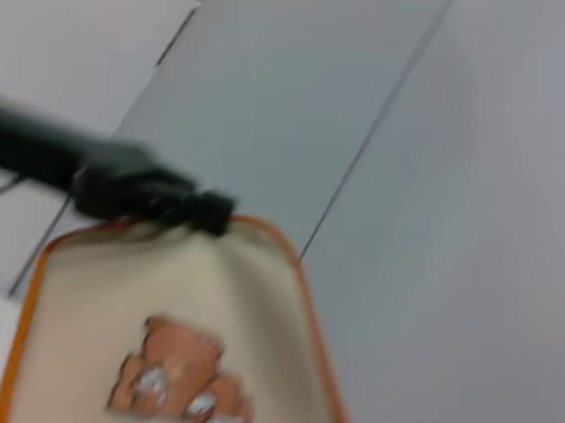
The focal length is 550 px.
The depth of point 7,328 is 29 in.
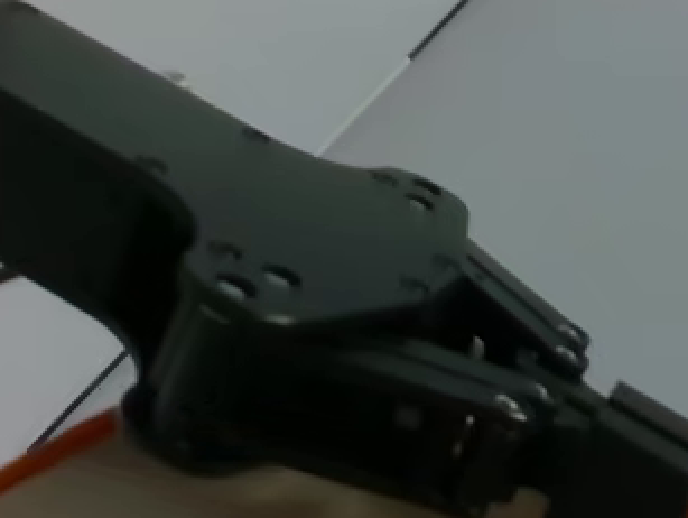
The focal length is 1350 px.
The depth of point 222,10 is 30 in.
